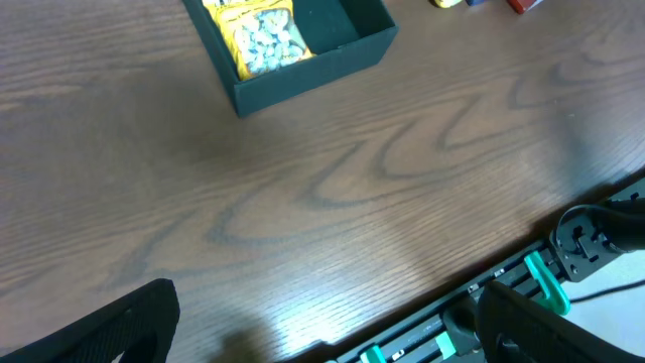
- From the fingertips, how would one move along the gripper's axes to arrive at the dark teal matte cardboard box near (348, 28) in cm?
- It's 3.2 cm to the right, 6.4 cm up and 42.4 cm forward.
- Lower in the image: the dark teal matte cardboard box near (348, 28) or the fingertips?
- The fingertips are lower in the image.
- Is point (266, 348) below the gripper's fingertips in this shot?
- Yes.
